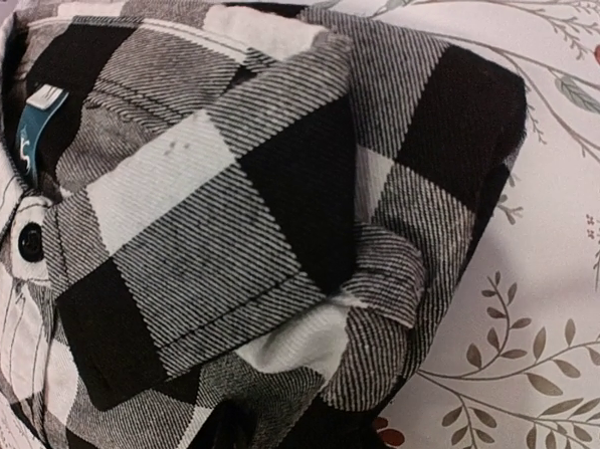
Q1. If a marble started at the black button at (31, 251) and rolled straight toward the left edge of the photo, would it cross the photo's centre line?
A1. no

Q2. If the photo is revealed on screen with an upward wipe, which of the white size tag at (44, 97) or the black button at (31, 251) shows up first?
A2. the black button

